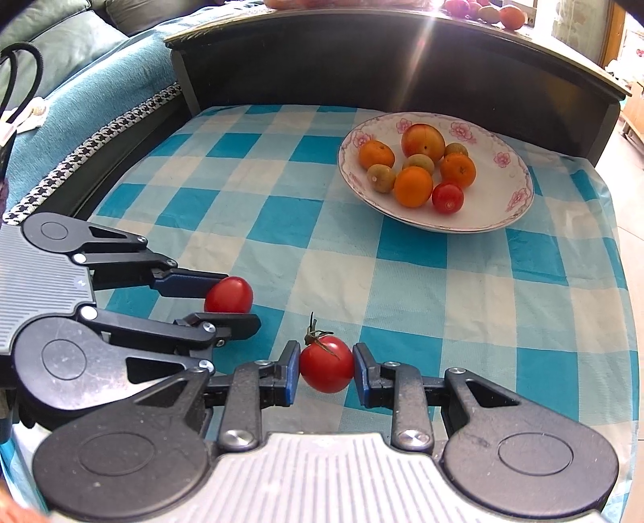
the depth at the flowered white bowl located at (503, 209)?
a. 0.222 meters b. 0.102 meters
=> a. 0.222 meters
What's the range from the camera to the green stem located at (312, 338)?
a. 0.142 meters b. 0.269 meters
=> a. 0.142 meters
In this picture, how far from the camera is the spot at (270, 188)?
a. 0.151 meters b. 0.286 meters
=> b. 0.286 meters
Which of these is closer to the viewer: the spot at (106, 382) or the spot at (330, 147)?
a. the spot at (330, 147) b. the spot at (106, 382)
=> b. the spot at (106, 382)
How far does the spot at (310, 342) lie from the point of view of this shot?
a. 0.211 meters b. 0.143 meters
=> b. 0.143 meters
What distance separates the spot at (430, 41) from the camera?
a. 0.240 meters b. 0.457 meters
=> a. 0.240 meters
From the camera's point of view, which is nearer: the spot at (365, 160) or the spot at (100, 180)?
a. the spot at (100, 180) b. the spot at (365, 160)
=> b. the spot at (365, 160)
